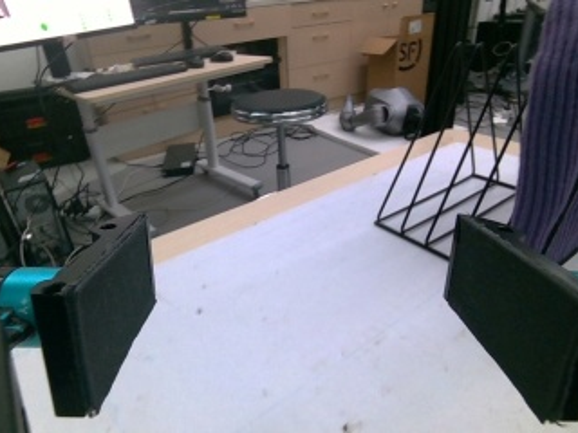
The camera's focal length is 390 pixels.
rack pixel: [438, 181]
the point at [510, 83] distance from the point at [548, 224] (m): 3.60
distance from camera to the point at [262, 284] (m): 0.37
